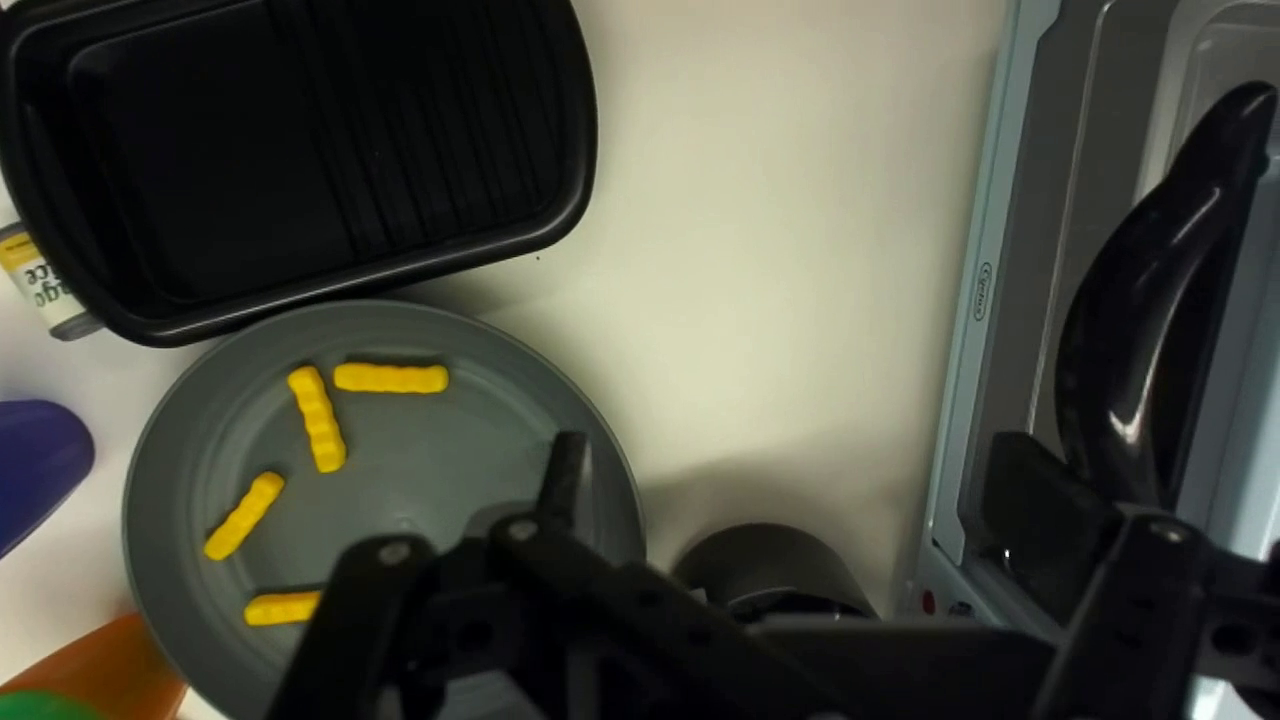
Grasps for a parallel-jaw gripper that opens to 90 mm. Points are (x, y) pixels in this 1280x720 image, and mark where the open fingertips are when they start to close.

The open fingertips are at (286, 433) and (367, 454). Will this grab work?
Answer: Yes

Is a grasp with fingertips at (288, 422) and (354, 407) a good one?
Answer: Yes

